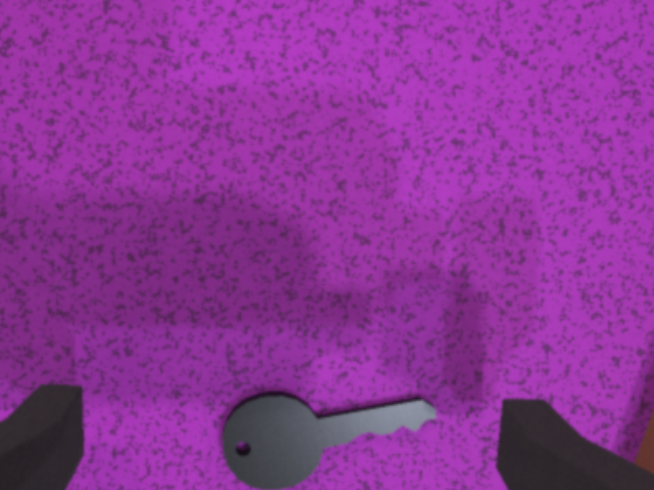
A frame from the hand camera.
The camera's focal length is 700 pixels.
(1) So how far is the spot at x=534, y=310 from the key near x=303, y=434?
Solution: 2.7 in
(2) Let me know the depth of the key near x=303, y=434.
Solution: 7.2 in
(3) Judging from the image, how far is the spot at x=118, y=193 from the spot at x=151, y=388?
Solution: 2.0 in
